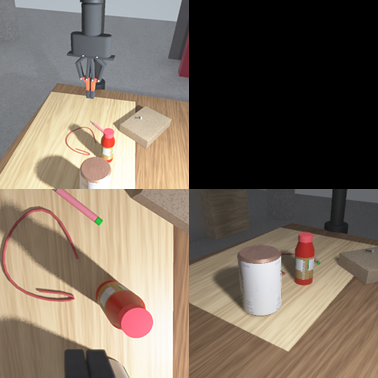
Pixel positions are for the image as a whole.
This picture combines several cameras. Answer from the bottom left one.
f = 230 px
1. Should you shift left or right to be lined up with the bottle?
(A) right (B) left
(A) right
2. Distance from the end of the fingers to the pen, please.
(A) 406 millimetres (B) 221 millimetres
(B) 221 millimetres
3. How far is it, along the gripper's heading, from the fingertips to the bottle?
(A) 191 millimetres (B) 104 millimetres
(B) 104 millimetres
